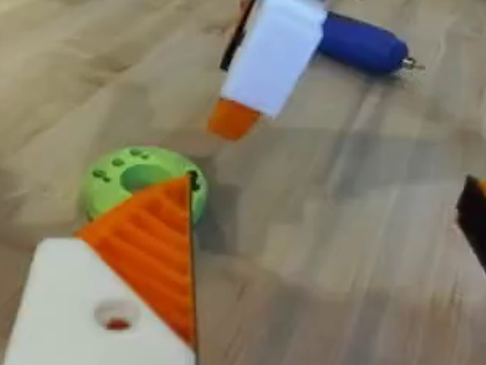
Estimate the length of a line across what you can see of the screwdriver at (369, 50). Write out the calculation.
Physical size: about 4.4 cm
Edge pixels: (363, 68), (377, 28)
Apparent size = sqrt((377 - 363)^2 + (68 - 28)^2) = 42 px
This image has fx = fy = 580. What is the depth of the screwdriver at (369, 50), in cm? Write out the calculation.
Depth = focal length * physical size / apparent size = 580 * 4.4 / 42 = 60.8 cm
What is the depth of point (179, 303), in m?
0.11
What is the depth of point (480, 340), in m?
0.36
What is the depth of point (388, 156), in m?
0.51
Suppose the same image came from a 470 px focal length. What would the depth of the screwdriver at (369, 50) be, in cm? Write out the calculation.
Depth = focal length * physical size / apparent size = 470 * 4.4 / 42 = 49.2 cm
